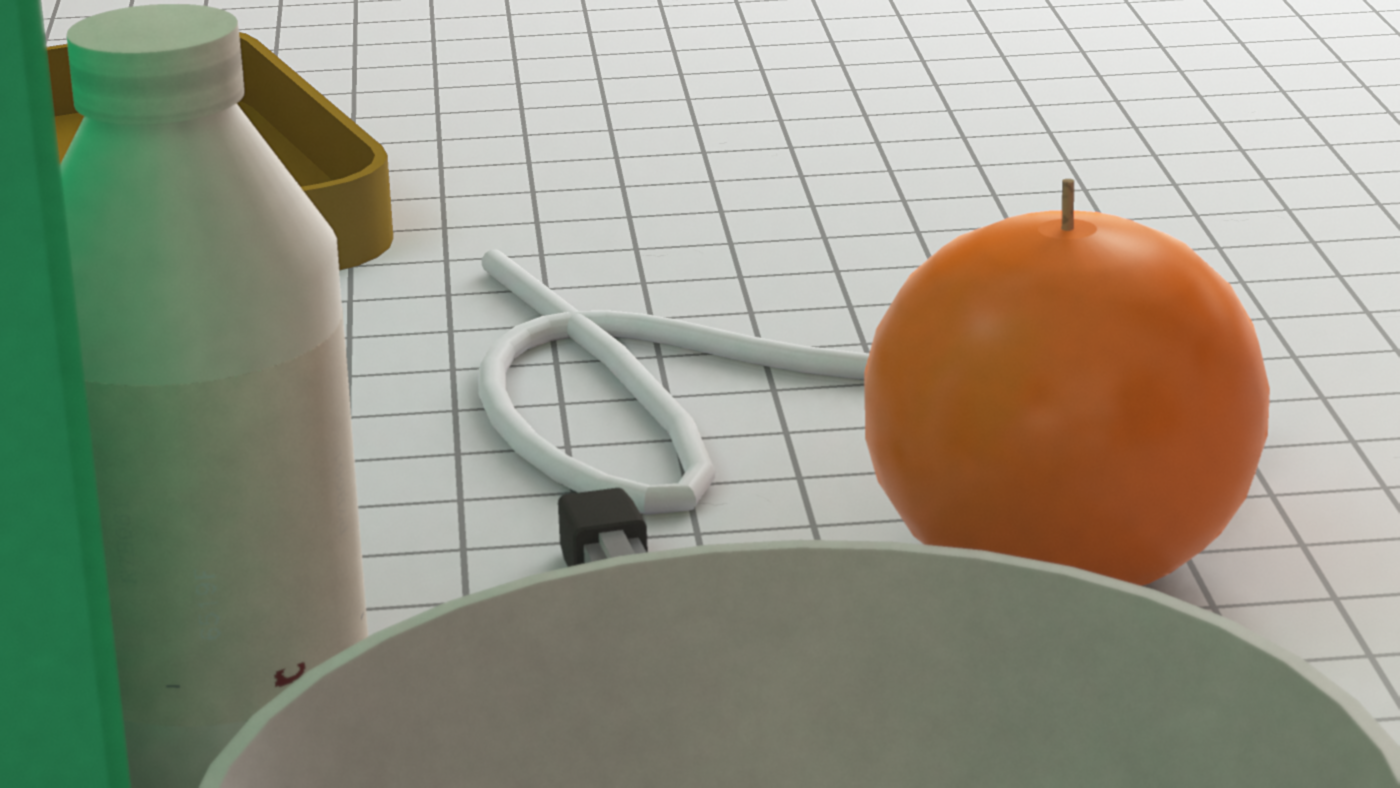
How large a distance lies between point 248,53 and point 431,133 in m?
0.062

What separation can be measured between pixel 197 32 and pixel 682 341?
0.243 meters

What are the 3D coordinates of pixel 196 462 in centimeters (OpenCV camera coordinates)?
(-8.9, 1.2, 56.9)

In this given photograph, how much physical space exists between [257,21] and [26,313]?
68.9cm

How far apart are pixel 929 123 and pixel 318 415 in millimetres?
396

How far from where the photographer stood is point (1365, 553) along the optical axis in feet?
2.213

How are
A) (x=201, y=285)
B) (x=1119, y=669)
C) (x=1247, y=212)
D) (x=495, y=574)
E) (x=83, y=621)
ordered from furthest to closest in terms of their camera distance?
1. (x=1247, y=212)
2. (x=495, y=574)
3. (x=201, y=285)
4. (x=1119, y=669)
5. (x=83, y=621)

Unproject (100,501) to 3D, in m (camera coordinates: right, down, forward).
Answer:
(-0.107, 0.019, 0.575)

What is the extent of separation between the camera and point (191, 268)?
55.9 cm

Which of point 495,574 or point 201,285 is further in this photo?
point 495,574

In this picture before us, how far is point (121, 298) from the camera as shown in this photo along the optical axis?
0.558m

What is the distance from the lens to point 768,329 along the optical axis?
800 millimetres

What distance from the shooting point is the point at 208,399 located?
22.25 inches

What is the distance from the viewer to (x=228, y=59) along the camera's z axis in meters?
0.564

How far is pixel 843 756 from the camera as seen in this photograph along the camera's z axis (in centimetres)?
53.6

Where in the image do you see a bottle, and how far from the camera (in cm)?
(205, 388), 56.4 cm

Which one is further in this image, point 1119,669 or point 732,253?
point 732,253

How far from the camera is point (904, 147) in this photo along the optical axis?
0.925 meters
